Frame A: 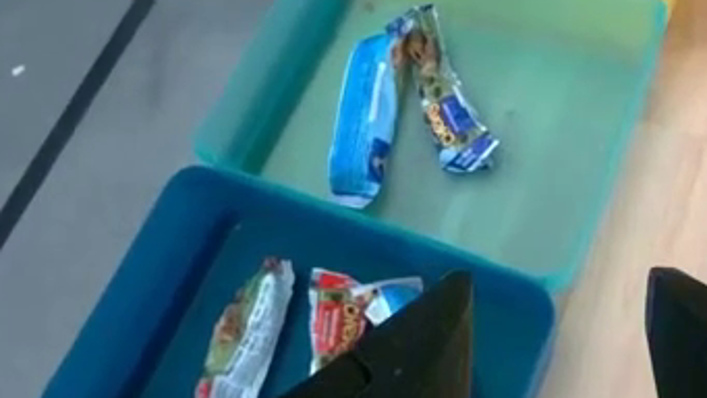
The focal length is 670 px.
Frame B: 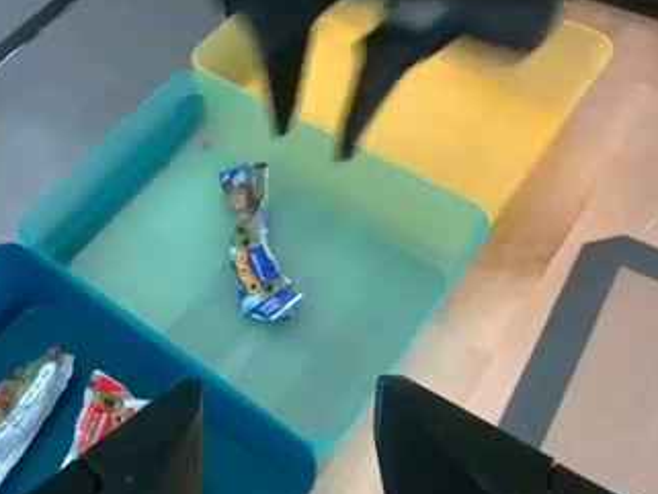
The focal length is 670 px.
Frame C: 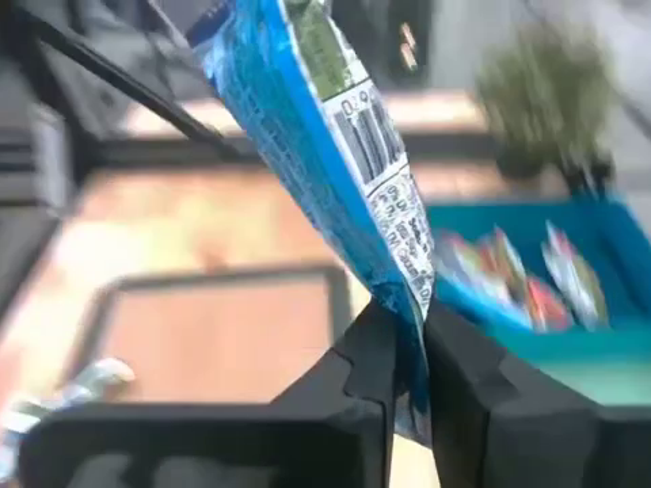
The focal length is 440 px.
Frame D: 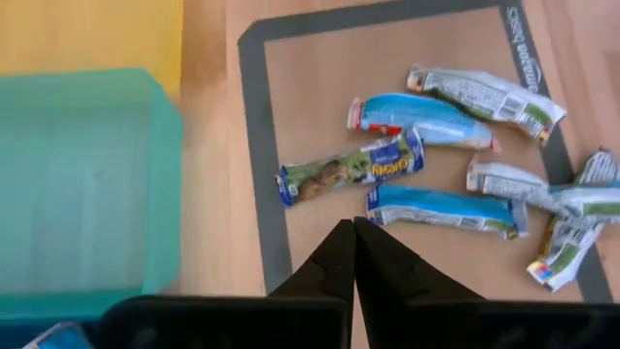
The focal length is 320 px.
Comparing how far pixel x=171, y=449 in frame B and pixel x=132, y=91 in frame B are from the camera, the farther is pixel x=132, y=91 in frame B.
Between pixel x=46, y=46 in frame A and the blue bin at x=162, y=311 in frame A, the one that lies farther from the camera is pixel x=46, y=46 in frame A.
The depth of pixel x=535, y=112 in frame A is 43.5 centimeters.
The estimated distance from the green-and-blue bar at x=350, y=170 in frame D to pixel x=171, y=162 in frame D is 15.9 centimeters.
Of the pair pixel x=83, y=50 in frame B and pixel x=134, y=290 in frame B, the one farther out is pixel x=83, y=50 in frame B.
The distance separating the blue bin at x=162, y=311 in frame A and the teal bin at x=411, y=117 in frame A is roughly 20.6 centimeters.
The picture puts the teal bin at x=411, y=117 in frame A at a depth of 46.6 centimeters.
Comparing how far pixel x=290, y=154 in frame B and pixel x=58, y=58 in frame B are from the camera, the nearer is pixel x=290, y=154 in frame B.
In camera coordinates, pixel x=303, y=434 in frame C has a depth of 3.4 centimeters.
